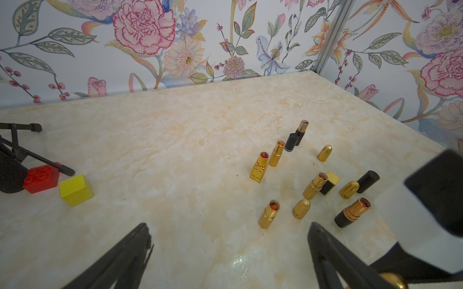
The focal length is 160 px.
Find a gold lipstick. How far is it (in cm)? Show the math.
Position in the image: (277, 153)
Opposite edges: (271, 165), (283, 141)
Apparent size = sqrt((283 - 271)**2 + (165 - 141)**2) = 27 px
True size ~ 5.8 cm
Depth = focal length * true size / apparent size = 160 * 5.8 / 27 = 34.4 cm
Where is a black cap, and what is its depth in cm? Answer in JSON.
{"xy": [369, 179], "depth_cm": 30.9}
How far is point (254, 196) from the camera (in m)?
0.302
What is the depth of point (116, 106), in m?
0.442
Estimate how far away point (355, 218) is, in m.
0.254
